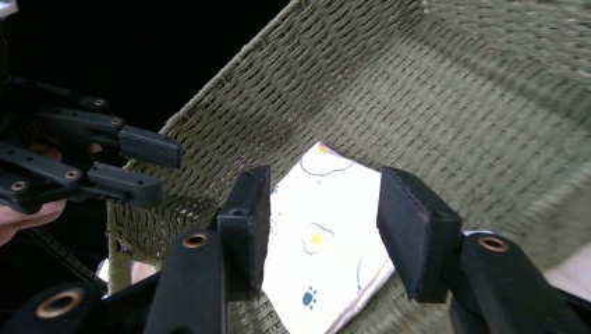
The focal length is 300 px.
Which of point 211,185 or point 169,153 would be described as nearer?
point 169,153

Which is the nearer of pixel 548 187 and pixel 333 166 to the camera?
pixel 548 187

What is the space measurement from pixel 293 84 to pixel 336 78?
57mm

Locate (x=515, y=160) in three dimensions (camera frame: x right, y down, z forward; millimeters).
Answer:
(167, -5, 228)

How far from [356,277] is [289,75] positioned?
0.688 feet

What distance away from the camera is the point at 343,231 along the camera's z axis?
0.849ft

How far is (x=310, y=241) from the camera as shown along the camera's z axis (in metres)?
0.27

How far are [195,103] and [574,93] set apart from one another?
1.038 ft

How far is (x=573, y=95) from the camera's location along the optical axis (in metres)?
0.23

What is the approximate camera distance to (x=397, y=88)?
31.6cm

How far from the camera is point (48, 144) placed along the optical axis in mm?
208

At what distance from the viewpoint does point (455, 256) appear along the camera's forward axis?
70 mm

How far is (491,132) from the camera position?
0.807 feet

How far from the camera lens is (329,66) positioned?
33.8cm

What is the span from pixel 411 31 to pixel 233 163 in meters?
0.26

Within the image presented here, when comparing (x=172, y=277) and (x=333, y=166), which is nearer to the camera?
(x=172, y=277)

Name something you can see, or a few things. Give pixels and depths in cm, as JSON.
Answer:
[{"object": "cloth", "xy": [324, 244], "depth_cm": 26.4}]

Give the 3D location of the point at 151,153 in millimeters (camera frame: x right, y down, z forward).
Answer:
(-100, -9, 210)
